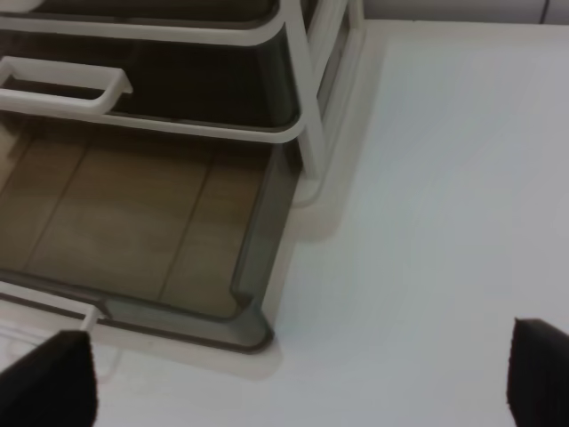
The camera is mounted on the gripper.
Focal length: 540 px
Tell me whether the jaws would still fall short of the handle at (32, 100) once pushed 50cm along their axis.
Answer:
no
Which side of the fingers is the handle at (32, 100) on, and how far over in centimeters? Leave out the unit. Positive means right.
Answer:
-17.1
Is the target, the drawer at (151, 227), left or right of where the fingers are?
Answer:
left
How far does the hand have to reach forward to get level with the drawer at (151, 227) in centimeters? Leave out the unit.
Answer:
33.6
